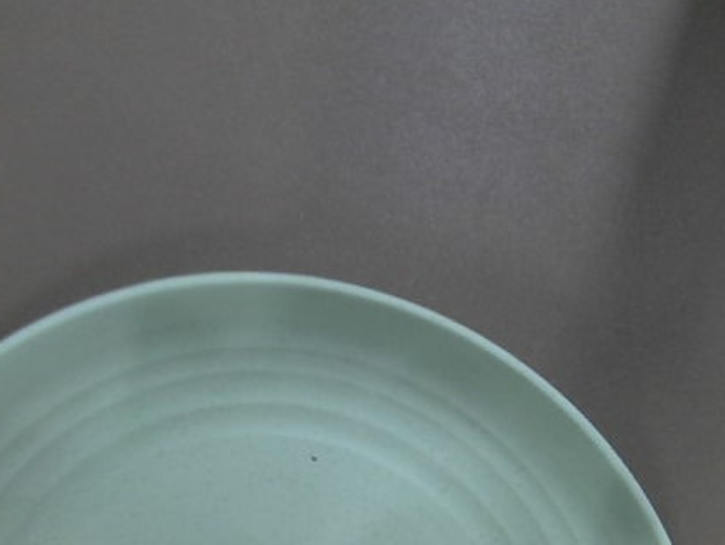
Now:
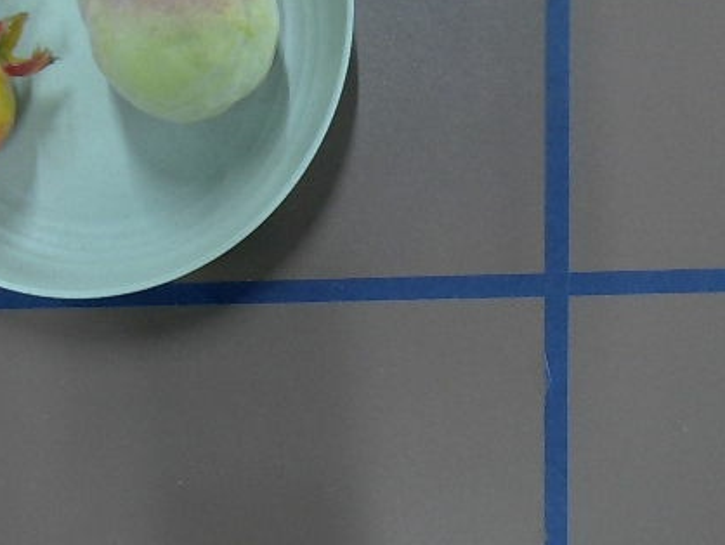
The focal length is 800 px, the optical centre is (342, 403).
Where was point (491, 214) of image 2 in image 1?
out of view
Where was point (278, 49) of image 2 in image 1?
out of view
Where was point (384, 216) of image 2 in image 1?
out of view
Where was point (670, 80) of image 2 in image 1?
out of view
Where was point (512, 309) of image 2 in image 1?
out of view
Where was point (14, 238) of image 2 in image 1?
out of view
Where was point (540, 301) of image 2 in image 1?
out of view
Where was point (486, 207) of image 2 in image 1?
out of view
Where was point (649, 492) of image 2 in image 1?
out of view
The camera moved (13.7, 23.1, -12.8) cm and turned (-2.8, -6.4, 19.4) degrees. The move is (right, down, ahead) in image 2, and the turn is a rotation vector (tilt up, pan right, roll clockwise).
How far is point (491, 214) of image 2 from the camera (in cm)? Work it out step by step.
Match in image 1: out of view, so can't triangulate
Depth by eye ~ 34.6 cm
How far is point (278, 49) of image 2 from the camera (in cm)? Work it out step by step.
Match in image 1: out of view, so can't triangulate
Depth by eye ~ 34.5 cm
